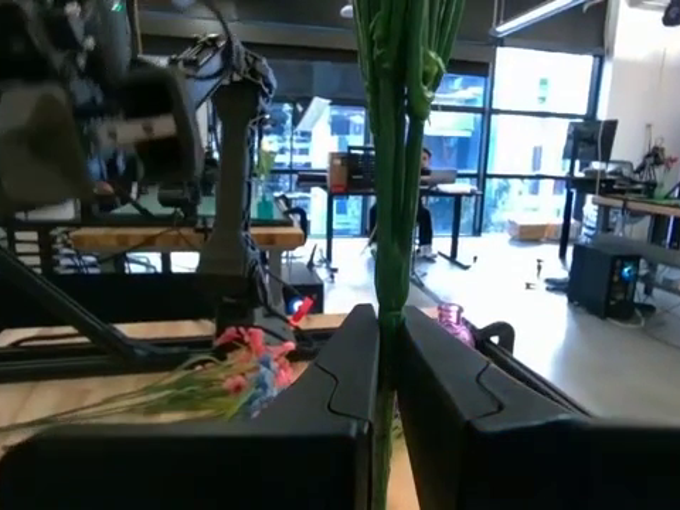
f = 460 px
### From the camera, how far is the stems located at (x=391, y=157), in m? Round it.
0.08 meters.

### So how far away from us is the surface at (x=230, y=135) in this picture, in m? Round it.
0.61 meters.

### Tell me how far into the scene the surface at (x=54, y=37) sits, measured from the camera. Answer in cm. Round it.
25 centimeters.

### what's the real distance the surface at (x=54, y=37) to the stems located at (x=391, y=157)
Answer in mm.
259 millimeters.

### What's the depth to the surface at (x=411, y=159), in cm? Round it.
8 centimeters.

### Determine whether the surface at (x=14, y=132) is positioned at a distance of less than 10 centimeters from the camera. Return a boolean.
False

